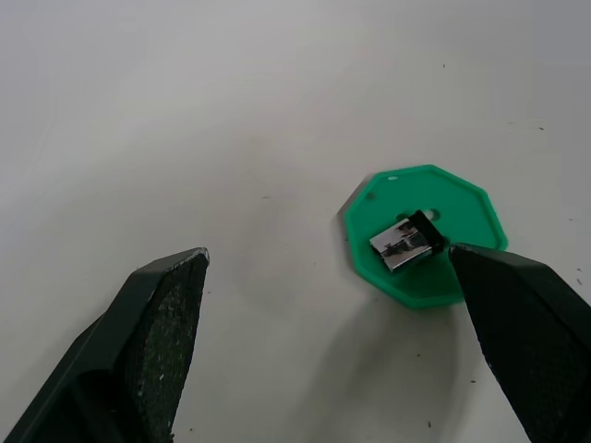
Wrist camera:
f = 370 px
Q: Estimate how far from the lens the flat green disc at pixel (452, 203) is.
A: Around 0.116 m
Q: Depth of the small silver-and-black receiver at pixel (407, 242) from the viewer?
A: Around 0.109 m
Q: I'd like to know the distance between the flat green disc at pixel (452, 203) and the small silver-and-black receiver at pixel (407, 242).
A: Around 0.022 m
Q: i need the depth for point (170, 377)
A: Around 0.073 m
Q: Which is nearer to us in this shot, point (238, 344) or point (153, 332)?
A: Point (153, 332)
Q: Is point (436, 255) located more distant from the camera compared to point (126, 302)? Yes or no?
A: Yes
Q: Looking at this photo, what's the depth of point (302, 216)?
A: Around 0.120 m
